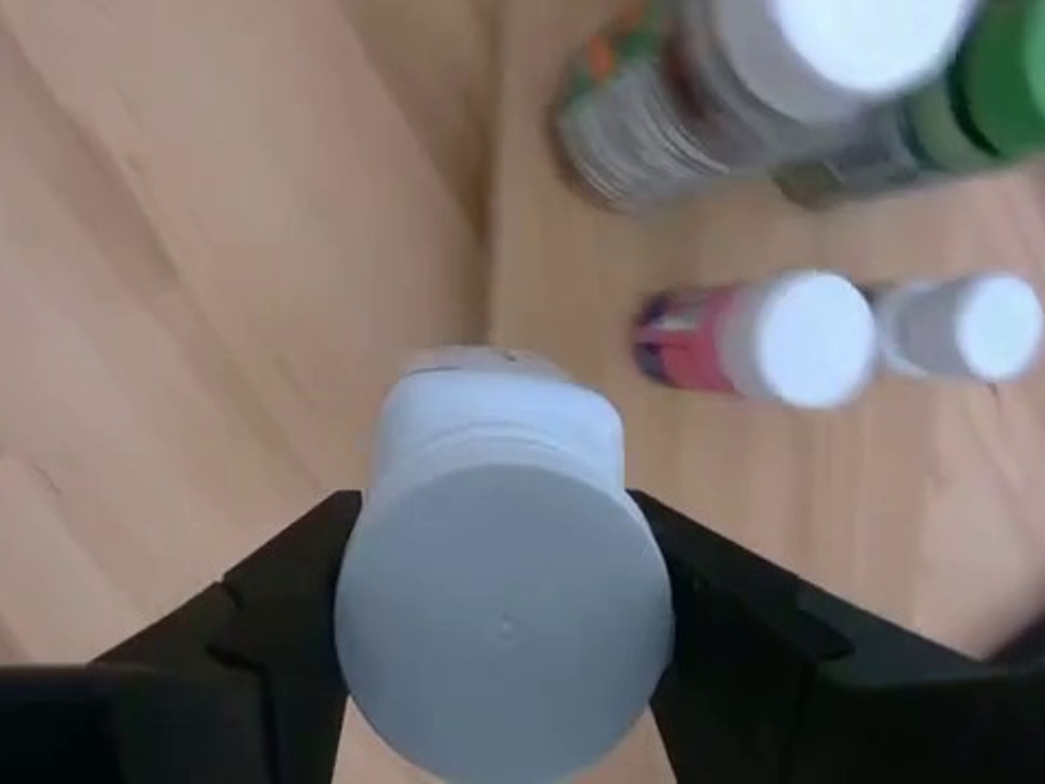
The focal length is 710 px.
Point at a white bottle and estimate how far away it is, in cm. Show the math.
Location: (959, 325)
Endpoints: (955, 281), (966, 379)
Size in the image = sqrt((966 - 955)^2 + (379 - 281)^2) = 99 px
Actual size: about 3.1 cm
Depth = focal length * actual size / size in the image = 710 * 3.1 / 99 = 22.2 cm
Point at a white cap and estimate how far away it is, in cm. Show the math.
Location: (828, 55)
Endpoints: (730, 62), (945, 62)
Size in the image = 945 - 730 = 215 px
Actual size: about 4.7 cm
Depth = focal length * actual size / size in the image = 710 * 4.7 / 215 = 15.5 cm
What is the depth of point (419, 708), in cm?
8.1
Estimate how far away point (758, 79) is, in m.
0.153
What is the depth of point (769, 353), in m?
0.192
